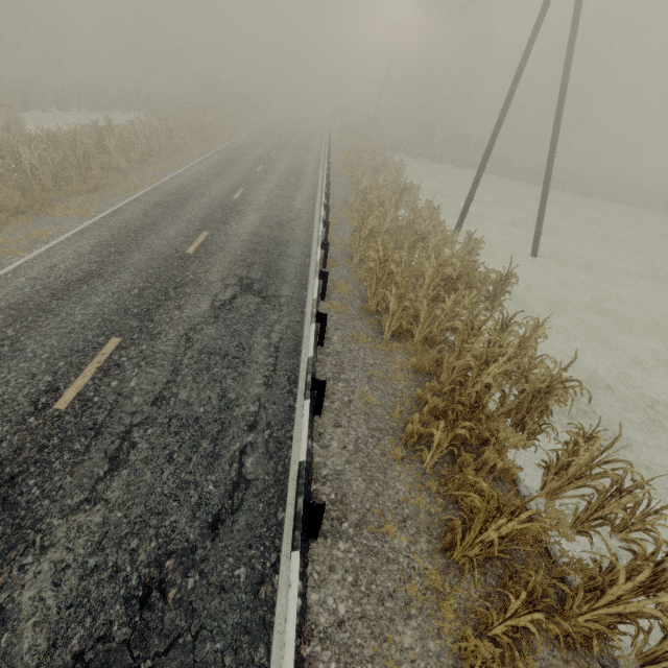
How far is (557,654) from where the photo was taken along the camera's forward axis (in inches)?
150

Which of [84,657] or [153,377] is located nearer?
[84,657]

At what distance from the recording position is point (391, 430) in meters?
5.98

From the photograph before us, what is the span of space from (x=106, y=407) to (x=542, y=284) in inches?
614

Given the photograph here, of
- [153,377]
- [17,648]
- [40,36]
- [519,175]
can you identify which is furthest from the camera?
[40,36]

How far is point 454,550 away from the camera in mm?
4355

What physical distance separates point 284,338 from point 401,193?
11.8 m

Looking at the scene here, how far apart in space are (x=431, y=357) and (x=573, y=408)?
3.84 meters

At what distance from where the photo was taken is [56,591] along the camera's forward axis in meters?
3.39

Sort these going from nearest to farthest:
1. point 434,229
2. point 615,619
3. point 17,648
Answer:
point 17,648
point 615,619
point 434,229

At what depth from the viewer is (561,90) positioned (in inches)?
475

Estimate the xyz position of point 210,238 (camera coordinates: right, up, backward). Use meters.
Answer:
(-3.99, 3.08, -10.77)

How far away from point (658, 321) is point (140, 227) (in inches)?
751

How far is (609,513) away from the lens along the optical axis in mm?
4695

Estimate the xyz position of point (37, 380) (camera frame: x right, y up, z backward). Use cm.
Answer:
(-480, -75, -540)

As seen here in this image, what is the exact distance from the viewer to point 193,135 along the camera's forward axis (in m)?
26.8

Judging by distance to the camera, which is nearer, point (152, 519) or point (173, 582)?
point (173, 582)

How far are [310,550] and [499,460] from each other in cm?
334

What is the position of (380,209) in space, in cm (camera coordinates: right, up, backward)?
(171, 459, -1228)

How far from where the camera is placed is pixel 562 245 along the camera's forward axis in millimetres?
19359

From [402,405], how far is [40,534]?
17.9 feet

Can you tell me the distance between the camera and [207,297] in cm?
802

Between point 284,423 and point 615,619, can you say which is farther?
point 284,423
